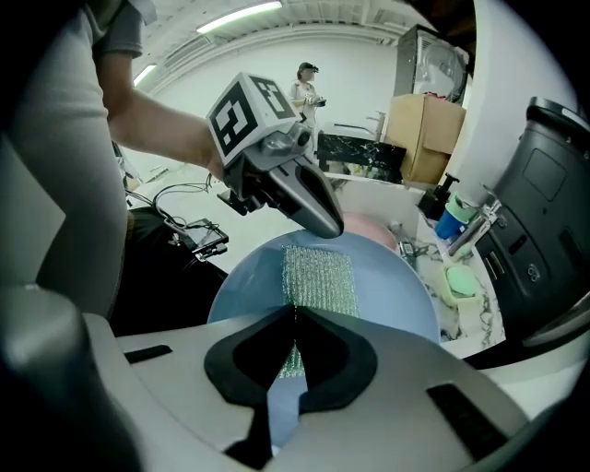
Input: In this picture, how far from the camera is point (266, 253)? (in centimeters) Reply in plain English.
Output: From where the picture was taken, point (266, 253) is about 17.0 cm away.
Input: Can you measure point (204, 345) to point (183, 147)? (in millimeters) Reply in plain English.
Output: As the crow flies, point (204, 345) to point (183, 147) is 209 mm.
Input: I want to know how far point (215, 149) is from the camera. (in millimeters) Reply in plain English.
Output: The distance between the lens and point (215, 149) is 143 mm.
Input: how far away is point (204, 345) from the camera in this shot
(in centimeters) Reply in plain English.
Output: From where the picture was taken, point (204, 345) is about 4.6 cm away.
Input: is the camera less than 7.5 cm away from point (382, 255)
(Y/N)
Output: N.
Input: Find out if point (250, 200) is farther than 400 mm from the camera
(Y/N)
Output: N.
